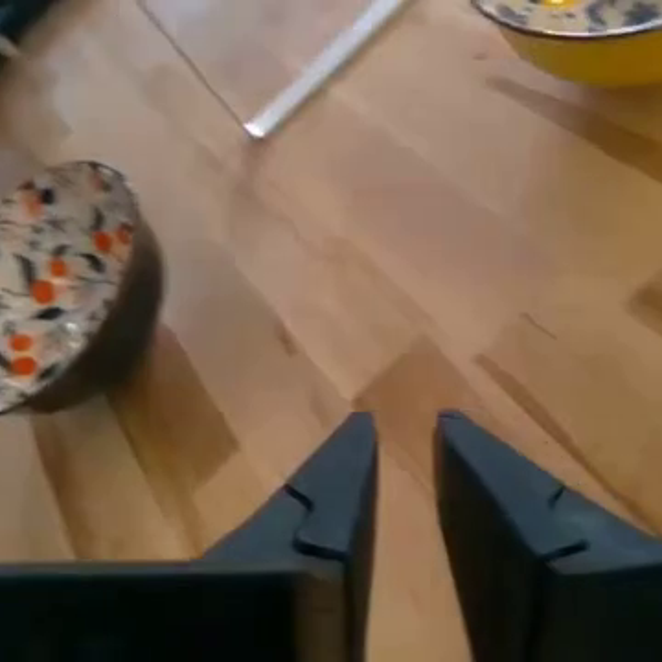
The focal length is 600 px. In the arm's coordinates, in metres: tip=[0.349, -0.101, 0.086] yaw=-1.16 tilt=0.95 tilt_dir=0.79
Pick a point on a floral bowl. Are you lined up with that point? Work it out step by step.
Floral bowl: pixel (30, 293)
Spot straight below the gripper: (528, 523)
Error right in the picture ≈ -0.221 m
Error up in the picture ≈ 0.122 m
Picture right, in the arm's axes = (cos(yaw), sin(yaw)) = (cos(-1.16), sin(-1.16)) = (0.399, -0.917)
Picture up, in the arm's axes = (-sin(yaw), cos(yaw)) = (0.917, 0.399)
Move = error right * picture right + error up * picture up = -0.221 * (0.399, -0.917) + 0.122 * (0.917, 0.399) = (0.024, 0.251) m
Goal = tip + move = (0.349, -0.101) + (0.024, 0.251) = (0.373, 0.150) m
Distance to move = sqrt(0.024^2 + 0.251^2) = 0.252 m
Lined up (within 0.02 m)? 0.252 >= 0.02, so no
